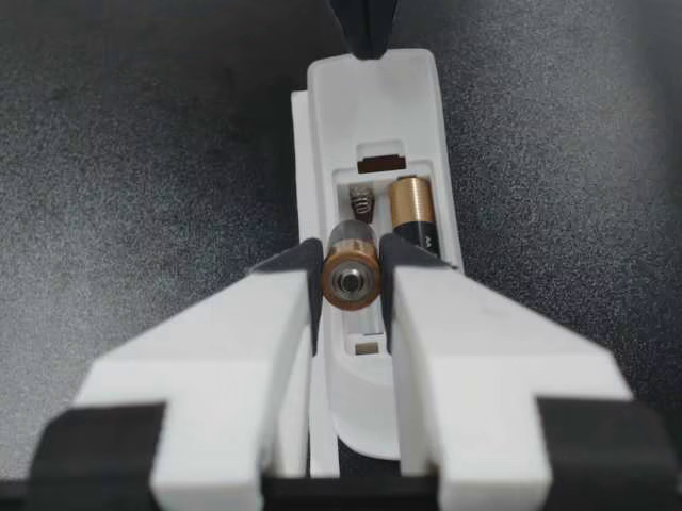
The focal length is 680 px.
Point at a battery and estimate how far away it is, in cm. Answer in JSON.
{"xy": [412, 215], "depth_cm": 21.1}
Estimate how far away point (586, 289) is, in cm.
22.1
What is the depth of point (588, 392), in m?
0.063
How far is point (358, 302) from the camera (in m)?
0.128
